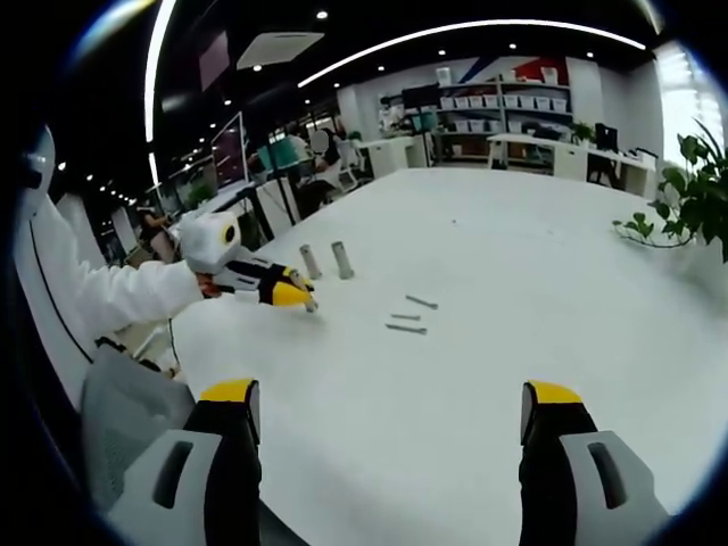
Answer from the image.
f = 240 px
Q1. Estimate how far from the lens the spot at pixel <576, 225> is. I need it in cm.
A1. The camera is 41.2 cm from the spot at pixel <576, 225>.

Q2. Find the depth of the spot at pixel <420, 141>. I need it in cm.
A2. Estimated at 354.0 cm.

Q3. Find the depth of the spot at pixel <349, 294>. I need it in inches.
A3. About 15.0 in.

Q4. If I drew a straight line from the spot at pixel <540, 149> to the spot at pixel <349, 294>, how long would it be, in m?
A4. 4.322 m

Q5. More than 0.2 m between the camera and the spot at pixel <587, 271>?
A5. yes

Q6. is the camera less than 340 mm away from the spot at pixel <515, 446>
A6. yes

